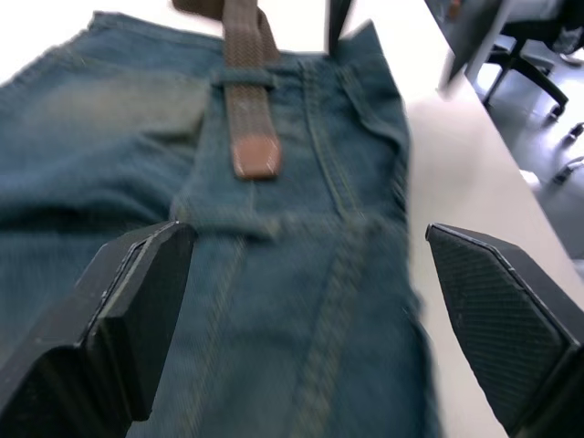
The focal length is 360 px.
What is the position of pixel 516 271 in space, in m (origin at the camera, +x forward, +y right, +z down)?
(0.068, 0.043, 0.010)

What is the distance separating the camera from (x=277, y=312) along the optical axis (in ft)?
0.520

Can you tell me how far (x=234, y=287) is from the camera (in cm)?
16.1

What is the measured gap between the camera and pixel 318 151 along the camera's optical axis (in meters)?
0.216

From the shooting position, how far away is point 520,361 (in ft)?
0.209

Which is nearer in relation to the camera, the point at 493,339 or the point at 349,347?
the point at 493,339

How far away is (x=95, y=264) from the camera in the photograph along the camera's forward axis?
0.067m

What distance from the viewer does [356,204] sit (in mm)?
195

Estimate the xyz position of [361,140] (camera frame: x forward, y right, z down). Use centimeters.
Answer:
(22.4, 4.3, -4.9)

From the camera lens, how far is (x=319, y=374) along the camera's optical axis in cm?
14.7

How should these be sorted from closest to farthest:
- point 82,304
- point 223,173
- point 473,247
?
point 82,304 < point 473,247 < point 223,173

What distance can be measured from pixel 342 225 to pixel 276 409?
8.8cm

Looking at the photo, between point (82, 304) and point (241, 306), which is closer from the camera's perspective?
point (82, 304)

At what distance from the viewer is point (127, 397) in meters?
0.065

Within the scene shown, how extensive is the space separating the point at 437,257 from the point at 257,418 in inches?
3.65

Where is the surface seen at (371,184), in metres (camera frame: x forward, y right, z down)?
(0.206, 0.045, -0.019)

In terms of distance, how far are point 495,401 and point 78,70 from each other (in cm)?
30.8

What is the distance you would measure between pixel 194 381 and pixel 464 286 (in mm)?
108

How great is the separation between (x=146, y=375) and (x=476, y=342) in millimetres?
68

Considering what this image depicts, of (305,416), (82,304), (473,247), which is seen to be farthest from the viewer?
(305,416)

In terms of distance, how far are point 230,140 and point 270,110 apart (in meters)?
0.039

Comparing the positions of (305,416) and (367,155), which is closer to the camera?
(305,416)

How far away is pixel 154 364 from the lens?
2.75 inches
